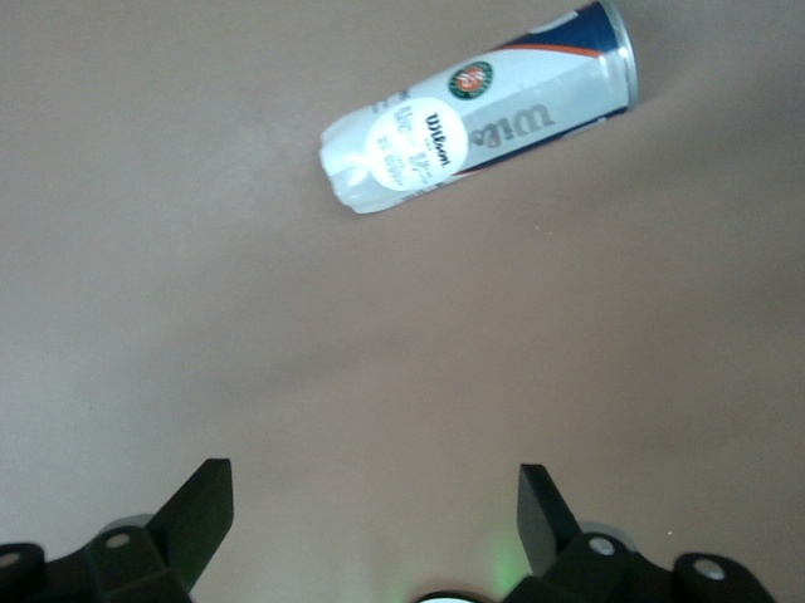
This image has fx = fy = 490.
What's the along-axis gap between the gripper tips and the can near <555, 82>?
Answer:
approximately 15.3 centimeters
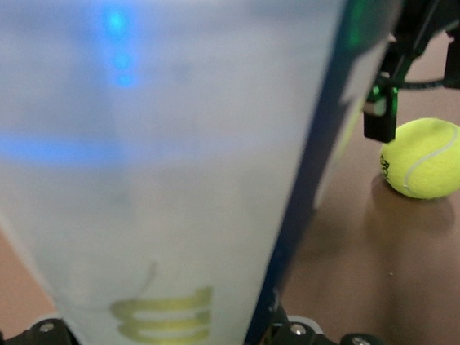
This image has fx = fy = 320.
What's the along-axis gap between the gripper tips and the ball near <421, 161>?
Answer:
approximately 9.1 centimeters
